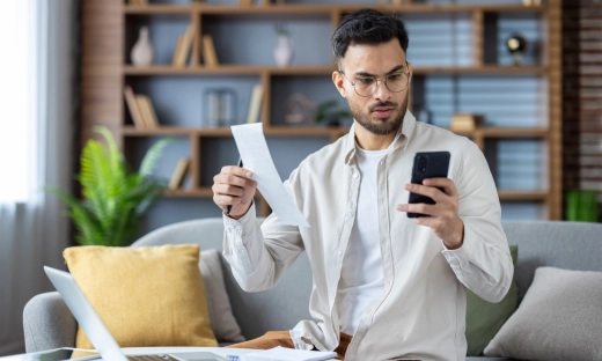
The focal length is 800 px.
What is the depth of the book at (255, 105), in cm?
493.0
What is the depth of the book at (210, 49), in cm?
492.6
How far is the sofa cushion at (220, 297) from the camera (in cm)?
272.9
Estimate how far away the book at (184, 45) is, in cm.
494.1
